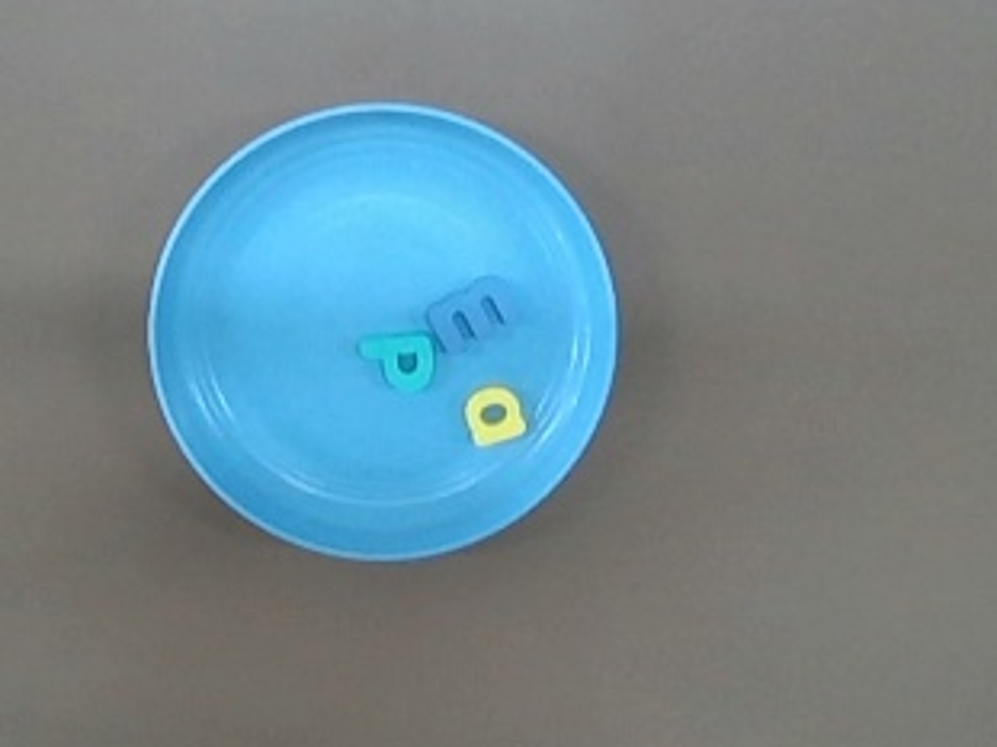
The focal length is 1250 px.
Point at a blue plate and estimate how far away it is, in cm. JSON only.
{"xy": [386, 306], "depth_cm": 54.2}
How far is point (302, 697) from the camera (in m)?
0.586
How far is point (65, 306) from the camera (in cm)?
54.8
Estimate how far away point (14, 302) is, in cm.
54.8
